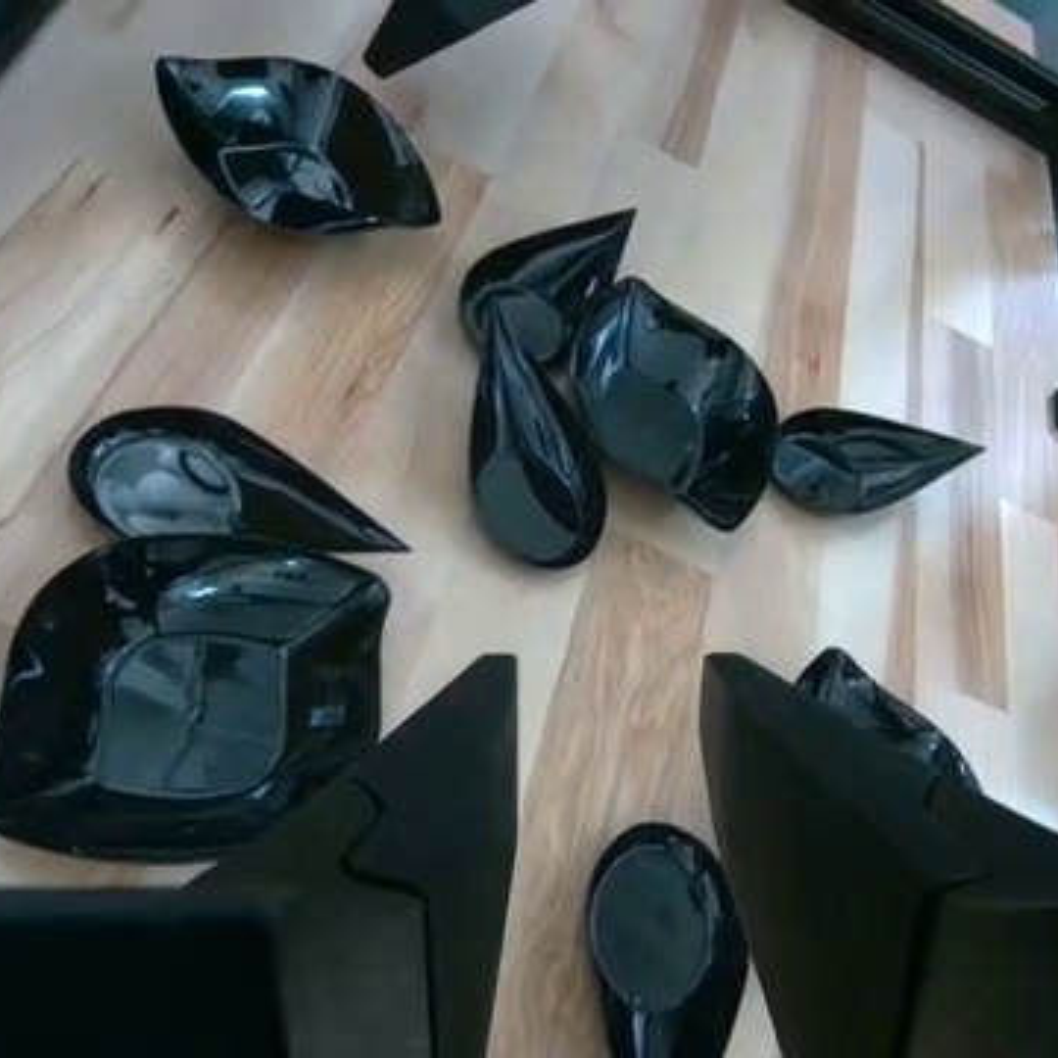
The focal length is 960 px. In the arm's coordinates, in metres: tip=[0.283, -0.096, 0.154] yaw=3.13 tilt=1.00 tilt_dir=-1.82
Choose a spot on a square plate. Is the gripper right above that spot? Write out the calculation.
Square plate: pixel (186, 692)
Going straight down, the gripper lands at: (346, 967)
Error right in the picture ≈ -0.050 m
Error up in the picture ≈ 0.053 m
Picture right, in the arm's axes = (cos(yaw), sin(yaw)) = (cos(3.13), sin(3.13)) = (-1.000, 0.012)
Picture up, in the arm's axes = (-sin(yaw), cos(yaw)) = (-0.012, -1.000)
Move = error right × picture right + error up × picture up = -0.050 × (-1.000, 0.012) + 0.053 × (-0.012, -1.000) = (0.049, -0.054) m
Target = tip + move = (0.283, -0.096) + (0.049, -0.054) = (0.332, -0.150) m
Distance to move = √(0.049² + (-0.054)²) = 0.073 m
Lined up (within 0.02 m)? 0.073 ≥ 0.02, so no
